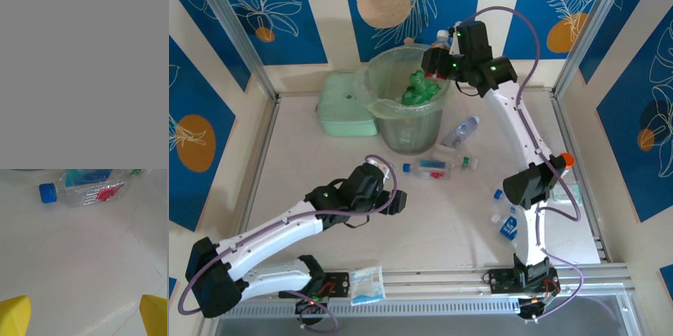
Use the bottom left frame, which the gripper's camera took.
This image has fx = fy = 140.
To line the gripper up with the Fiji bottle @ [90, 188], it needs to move 0.3 in right.
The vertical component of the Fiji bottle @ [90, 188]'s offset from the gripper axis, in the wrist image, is 2.5 in up.
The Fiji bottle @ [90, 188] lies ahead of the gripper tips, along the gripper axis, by 7.2 in.
